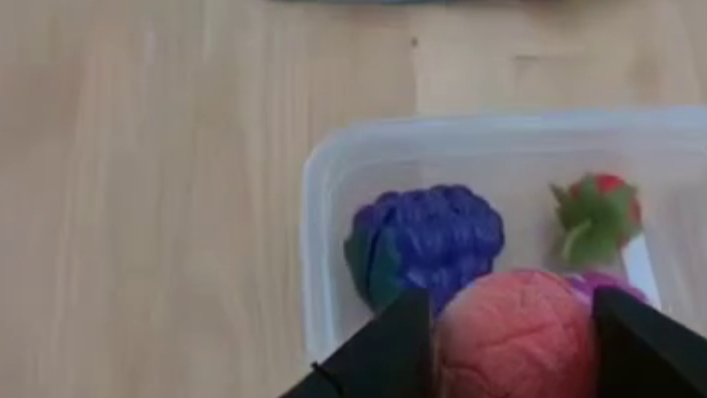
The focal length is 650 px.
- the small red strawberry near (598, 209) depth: 24.5 centimeters
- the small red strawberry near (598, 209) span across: 2.9 centimeters
